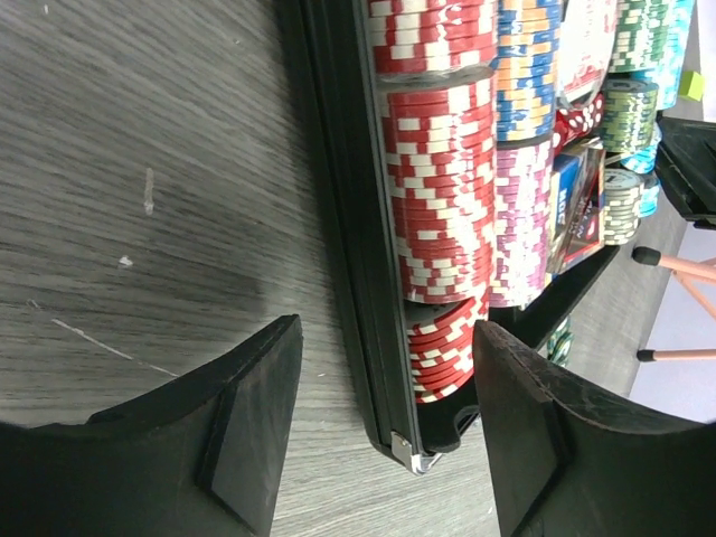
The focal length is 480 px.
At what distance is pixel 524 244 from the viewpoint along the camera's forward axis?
0.183 metres

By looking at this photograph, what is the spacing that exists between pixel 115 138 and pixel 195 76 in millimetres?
25

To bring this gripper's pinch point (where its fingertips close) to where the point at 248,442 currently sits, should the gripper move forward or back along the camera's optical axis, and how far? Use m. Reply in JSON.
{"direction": "back", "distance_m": 0.052}

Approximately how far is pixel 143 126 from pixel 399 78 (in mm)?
63

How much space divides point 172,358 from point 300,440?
0.070 m

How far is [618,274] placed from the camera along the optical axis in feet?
1.614

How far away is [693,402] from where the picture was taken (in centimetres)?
73.3

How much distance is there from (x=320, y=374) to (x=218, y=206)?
0.260ft

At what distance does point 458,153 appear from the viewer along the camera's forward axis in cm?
13.3

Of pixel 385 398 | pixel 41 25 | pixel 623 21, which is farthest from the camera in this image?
pixel 623 21

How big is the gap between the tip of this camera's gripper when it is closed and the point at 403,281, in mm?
18

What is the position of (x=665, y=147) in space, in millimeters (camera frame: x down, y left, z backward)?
(-85, -215, -320)

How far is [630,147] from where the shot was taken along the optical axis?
0.893ft

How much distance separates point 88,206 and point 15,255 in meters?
0.017

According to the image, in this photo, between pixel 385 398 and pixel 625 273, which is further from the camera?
pixel 625 273

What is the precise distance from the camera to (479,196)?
14.2 centimetres

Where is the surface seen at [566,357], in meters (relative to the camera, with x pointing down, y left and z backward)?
(0.076, -0.179, -0.401)

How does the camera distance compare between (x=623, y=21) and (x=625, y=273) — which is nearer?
(x=623, y=21)

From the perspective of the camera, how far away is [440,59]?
120 mm

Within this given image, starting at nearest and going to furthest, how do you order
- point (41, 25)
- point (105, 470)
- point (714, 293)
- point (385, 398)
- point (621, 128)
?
point (105, 470), point (41, 25), point (385, 398), point (621, 128), point (714, 293)

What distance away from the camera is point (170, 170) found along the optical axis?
123mm

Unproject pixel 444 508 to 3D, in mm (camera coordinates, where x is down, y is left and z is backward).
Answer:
(155, -56, -306)

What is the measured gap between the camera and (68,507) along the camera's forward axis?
0.050 m

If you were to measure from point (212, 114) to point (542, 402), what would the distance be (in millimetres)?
104

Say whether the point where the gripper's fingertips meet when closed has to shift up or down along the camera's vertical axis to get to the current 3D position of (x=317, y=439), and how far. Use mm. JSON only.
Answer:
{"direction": "down", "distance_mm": 49}

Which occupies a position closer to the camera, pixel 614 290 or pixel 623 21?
pixel 623 21

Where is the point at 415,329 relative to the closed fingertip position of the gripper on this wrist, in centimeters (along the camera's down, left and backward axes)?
(0.2, -1.2, -1.5)
